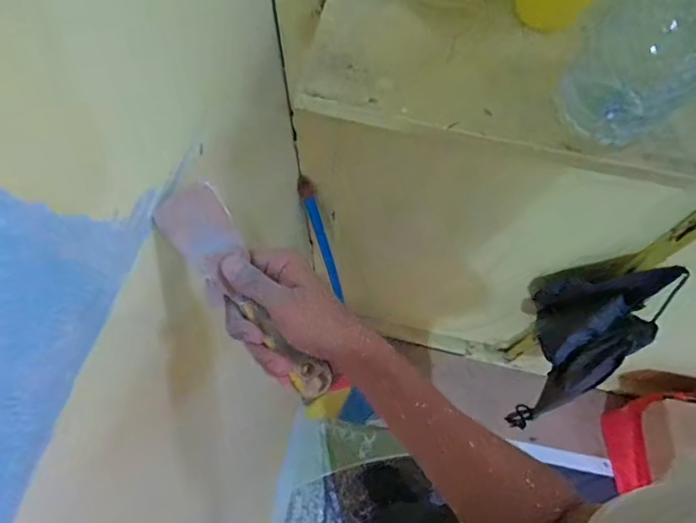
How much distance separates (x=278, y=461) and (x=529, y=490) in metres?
1.195

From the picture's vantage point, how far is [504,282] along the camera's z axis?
113.6cm

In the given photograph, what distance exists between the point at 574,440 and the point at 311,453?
0.899 meters

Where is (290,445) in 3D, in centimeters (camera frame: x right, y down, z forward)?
(-17.8, 56.8, 143.6)

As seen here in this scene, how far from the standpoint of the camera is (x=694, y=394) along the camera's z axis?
1.253 m

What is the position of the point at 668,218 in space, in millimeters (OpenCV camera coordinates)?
(502, -67, 728)

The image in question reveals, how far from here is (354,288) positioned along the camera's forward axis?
1432mm

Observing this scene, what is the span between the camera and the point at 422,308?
4.532 feet

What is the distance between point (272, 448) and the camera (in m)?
1.423

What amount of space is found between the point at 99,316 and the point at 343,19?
0.319m

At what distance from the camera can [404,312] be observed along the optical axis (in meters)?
1.426

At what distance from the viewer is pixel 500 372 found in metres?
1.462

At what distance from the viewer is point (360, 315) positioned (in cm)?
146.9

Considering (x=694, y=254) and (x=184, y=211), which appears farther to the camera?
(x=694, y=254)

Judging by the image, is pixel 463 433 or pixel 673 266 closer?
pixel 463 433

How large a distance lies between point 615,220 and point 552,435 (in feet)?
3.457

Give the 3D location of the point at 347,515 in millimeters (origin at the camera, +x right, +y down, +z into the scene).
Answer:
(-1, 748, 1366)

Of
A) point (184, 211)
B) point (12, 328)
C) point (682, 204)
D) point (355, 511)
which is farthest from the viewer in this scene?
point (355, 511)

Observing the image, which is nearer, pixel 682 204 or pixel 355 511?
pixel 682 204

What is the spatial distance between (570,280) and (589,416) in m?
0.820

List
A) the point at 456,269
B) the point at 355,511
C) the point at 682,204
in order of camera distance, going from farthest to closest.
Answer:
1. the point at 355,511
2. the point at 456,269
3. the point at 682,204

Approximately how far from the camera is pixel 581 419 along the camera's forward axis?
5.069ft

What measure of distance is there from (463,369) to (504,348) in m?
0.148
